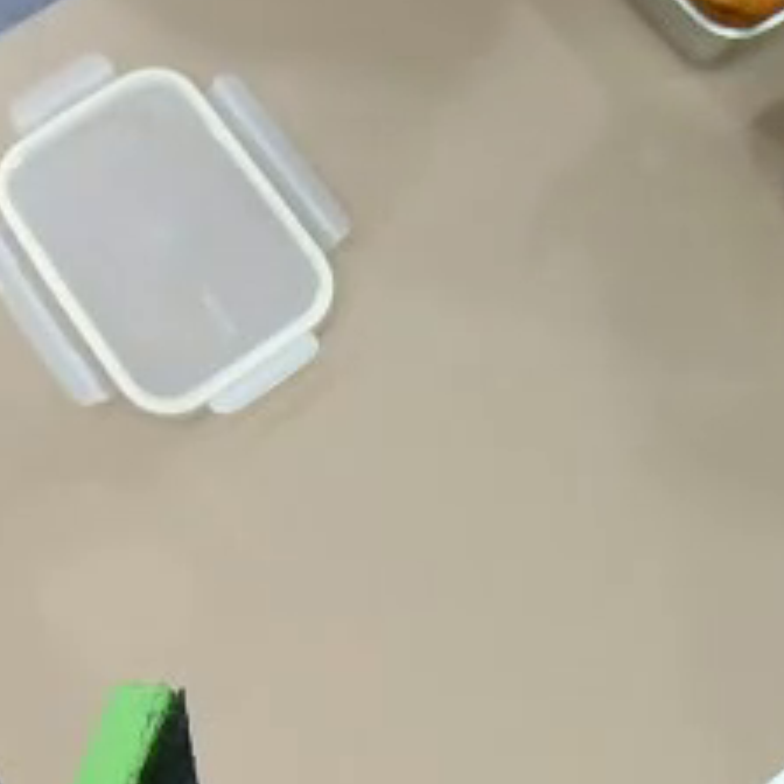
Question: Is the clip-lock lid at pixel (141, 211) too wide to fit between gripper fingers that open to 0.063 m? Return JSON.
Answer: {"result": true}

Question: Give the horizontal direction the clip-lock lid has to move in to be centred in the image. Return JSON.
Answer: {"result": "right"}

